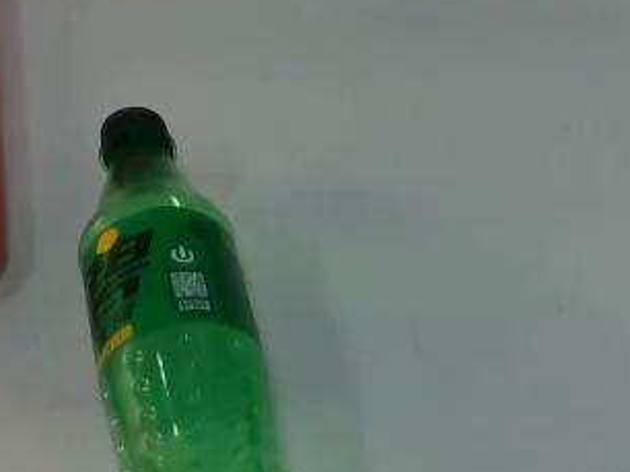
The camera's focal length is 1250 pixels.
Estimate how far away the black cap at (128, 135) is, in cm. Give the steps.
Actual size ≈ 2.8 cm
Edge pixels: (101, 140), (166, 130)
Size in the image = sqrt((166 - 101)^2 + (140 - 130)^2) = 66 px
Depth = focal length * actual size / size in the image = 1250 * 2.8 / 66 = 53.0 cm
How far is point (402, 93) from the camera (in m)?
0.61
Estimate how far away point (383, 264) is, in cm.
53.7
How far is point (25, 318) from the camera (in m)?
0.52
